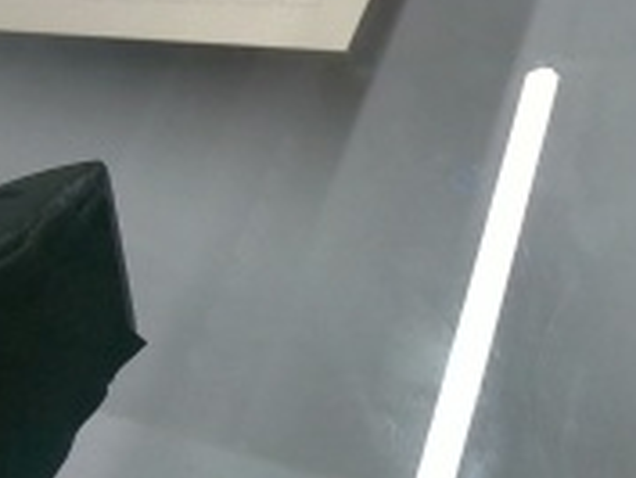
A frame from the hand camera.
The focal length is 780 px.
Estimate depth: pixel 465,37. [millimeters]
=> Estimated at 179mm.
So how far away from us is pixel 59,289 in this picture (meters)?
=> Approximately 0.081m.
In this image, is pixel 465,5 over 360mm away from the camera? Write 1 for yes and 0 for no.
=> 0
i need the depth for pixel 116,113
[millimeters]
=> Approximately 200mm.
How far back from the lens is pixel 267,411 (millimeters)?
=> Approximately 153mm.
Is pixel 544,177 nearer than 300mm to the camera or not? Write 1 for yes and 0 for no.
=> 1
